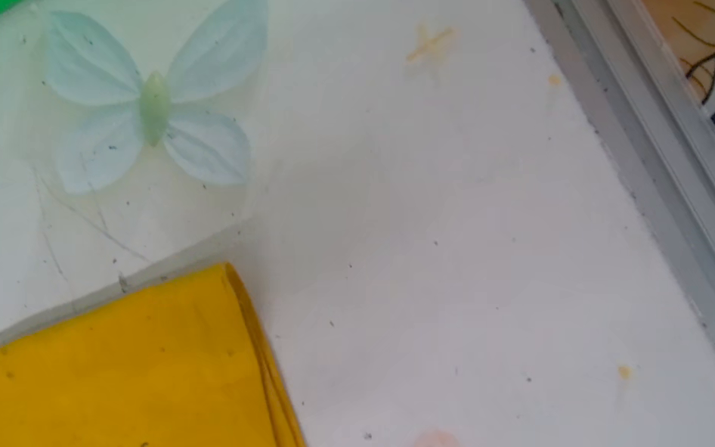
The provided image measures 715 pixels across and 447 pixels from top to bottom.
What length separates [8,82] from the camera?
8.46 inches

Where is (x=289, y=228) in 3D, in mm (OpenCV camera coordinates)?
(-30, 3, 212)

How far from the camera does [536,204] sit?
0.738 feet

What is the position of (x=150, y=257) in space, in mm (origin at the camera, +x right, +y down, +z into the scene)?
(-88, 14, 204)

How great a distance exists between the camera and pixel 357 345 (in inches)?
8.03

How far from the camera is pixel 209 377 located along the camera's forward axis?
188 millimetres

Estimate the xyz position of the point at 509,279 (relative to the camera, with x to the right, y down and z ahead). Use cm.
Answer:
(5.9, 2.3, 21.6)

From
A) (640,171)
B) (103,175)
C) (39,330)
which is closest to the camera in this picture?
(39,330)

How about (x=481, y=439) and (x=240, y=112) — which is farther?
(x=240, y=112)

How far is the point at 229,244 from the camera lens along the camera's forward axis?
0.208 metres

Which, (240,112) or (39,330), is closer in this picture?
(39,330)

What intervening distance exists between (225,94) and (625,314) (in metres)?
0.185

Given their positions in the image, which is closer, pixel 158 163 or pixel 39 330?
pixel 39 330

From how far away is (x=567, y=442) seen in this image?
20.4 centimetres

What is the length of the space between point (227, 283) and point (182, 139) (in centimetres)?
6.7

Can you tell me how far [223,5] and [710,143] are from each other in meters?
0.250

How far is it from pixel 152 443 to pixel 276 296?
0.073 m

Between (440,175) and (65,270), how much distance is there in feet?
0.536

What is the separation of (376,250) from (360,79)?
71 millimetres

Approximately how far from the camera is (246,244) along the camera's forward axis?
0.209m

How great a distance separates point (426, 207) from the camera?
0.220 m

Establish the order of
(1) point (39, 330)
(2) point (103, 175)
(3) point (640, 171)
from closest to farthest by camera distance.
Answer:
1. (1) point (39, 330)
2. (2) point (103, 175)
3. (3) point (640, 171)

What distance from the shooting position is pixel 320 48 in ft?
0.763
